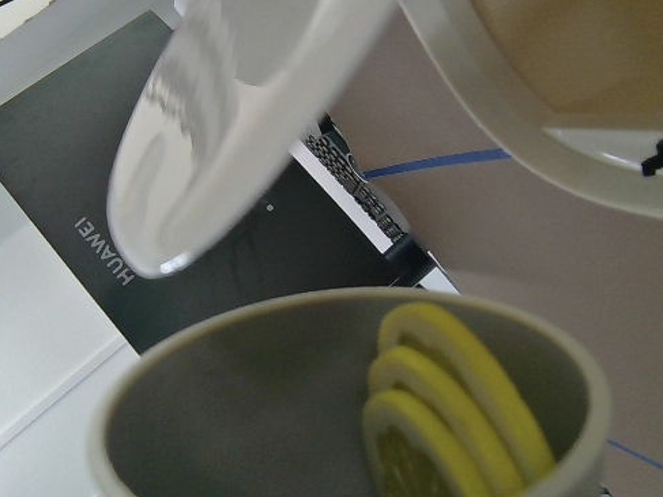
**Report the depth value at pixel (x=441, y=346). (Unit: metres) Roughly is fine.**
Close to 0.13 metres.

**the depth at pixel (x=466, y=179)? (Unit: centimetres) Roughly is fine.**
The camera is 56 centimetres from pixel (x=466, y=179).

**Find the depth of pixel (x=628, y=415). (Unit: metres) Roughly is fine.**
Approximately 0.64 metres.

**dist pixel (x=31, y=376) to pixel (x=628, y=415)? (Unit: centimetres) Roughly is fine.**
approx 232 centimetres

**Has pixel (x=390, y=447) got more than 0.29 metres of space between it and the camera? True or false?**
false

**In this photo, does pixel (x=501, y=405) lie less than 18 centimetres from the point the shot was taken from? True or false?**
true

